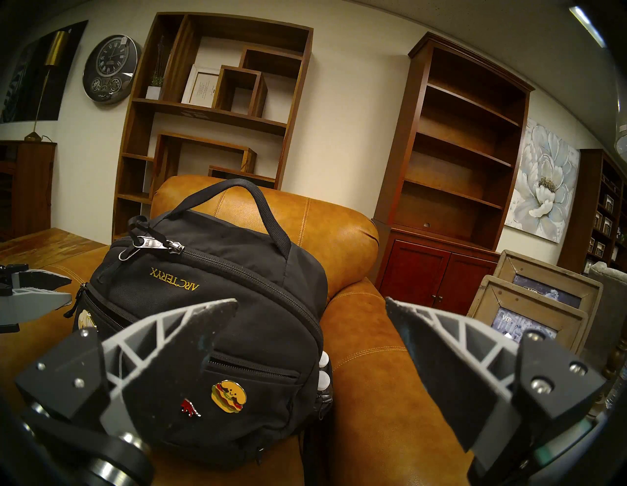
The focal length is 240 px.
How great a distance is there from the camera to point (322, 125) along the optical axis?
1712mm

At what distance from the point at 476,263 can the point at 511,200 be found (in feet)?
2.826

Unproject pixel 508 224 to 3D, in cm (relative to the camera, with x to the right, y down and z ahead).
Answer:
(174.6, -11.3, 188.6)

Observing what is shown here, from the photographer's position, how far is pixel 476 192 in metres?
1.827

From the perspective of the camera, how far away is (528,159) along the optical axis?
176.6 cm

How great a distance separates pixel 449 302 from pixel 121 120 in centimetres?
283.3

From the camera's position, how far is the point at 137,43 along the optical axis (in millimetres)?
1497

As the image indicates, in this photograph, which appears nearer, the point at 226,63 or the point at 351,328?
the point at 351,328

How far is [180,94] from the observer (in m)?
1.570

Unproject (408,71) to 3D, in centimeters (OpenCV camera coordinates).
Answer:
(74.5, -125.3, 162.7)

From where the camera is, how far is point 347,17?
60.93 inches

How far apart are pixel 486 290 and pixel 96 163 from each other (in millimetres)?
2601

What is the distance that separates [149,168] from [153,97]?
556mm

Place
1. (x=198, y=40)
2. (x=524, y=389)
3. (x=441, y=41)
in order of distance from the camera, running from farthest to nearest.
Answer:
(x=198, y=40) > (x=441, y=41) > (x=524, y=389)

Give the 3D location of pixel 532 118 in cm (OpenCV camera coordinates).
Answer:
(199.3, -106.9, 169.6)

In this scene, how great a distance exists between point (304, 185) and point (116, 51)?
1.896m

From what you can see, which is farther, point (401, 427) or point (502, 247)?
point (502, 247)

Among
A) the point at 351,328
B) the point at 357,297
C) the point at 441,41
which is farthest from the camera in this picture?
the point at 441,41

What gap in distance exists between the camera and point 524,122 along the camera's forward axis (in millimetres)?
1442

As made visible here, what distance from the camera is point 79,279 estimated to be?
45.7 cm

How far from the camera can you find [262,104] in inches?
64.10

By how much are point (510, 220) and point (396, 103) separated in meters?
1.424
